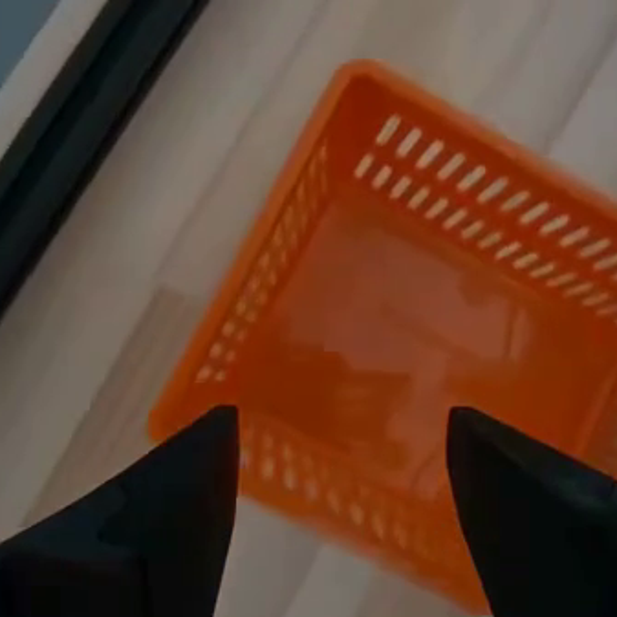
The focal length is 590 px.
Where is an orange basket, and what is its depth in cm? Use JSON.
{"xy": [447, 282], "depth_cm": 20.5}
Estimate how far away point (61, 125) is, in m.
0.180
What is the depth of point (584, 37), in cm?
21.4
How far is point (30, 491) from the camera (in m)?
0.188
